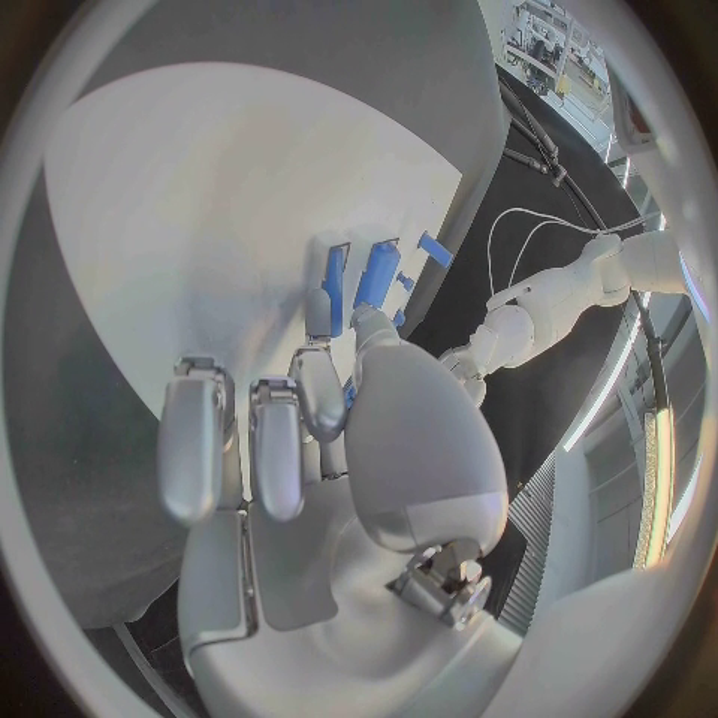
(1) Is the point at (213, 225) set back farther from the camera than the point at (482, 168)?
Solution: nope
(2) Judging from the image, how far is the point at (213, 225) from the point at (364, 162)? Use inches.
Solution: ~3.6 inches
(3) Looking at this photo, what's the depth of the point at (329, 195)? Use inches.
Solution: ~3.9 inches
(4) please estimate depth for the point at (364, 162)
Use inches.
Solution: ~4.0 inches
